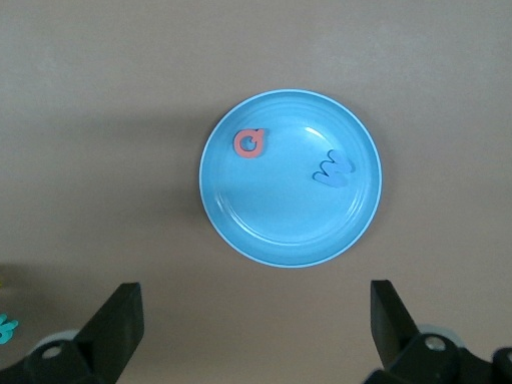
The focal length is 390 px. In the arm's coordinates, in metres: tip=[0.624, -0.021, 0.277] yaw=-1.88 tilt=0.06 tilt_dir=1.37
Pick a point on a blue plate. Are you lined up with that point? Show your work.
Blue plate: pixel (291, 234)
Spot straight below the gripper: (285, 167)
Offset right in the picture ~ 0.005 m
Offset up in the picture ~ -0.076 m
Picture right, in the arm's axes = (cos(yaw), sin(yaw)) = (cos(-1.88), sin(-1.88)) = (-0.304, -0.953)
Picture up, in the arm's axes = (-sin(yaw), cos(yaw)) = (0.953, -0.304)
Move = offset right * picture right + offset up * picture up = 0.005 * (-0.304, -0.953) + (-0.076) * (0.953, -0.304) = (-0.074, 0.018) m
Goal = tip + move = (0.624, -0.021) + (-0.074, 0.018) = (0.550, -0.003) m
Distance to move = sqrt((-0.074)**2 + 0.018**2) = 0.076 m
Lined up (within 0.02 m)? 0.076 >= 0.02, so no
